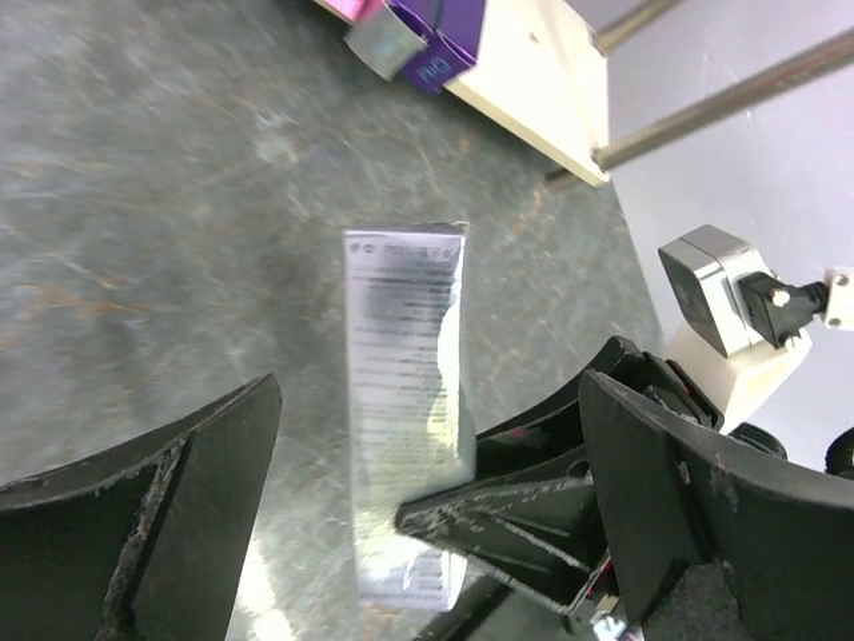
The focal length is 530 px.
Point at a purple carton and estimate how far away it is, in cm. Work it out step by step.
Position in the image: (424, 40)
Edge pixels: (351, 46), (478, 46)
Span in the image = 478 - 351 = 127 px
Actual span ≈ 9.1 cm
Distance = focal length · actual span / span in the image = 530 · 9.1 / 127 = 38.0 cm
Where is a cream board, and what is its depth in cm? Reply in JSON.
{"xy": [538, 80], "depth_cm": 51.5}
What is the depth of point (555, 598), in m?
0.21
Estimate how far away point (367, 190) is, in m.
0.44
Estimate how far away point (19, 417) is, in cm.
26.7
